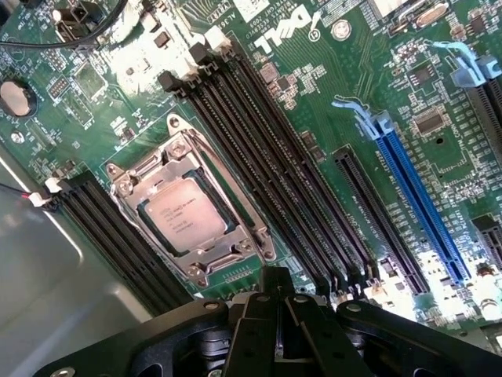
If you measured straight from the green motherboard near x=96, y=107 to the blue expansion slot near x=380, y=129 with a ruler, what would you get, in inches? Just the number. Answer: 6.1
